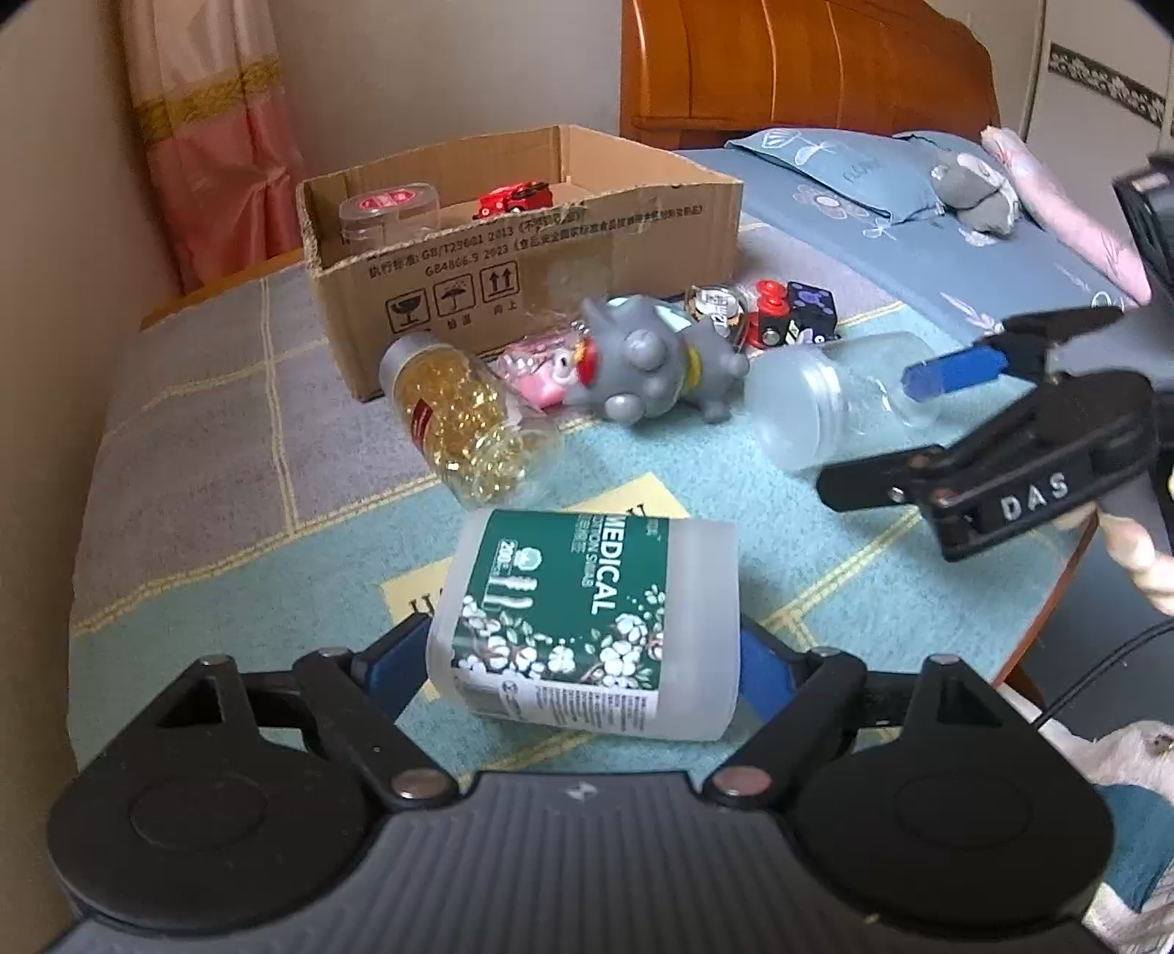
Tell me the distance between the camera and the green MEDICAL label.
133 mm.
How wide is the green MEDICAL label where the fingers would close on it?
78 mm.
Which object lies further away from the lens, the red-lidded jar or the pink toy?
The red-lidded jar.
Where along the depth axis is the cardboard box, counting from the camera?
256 mm.
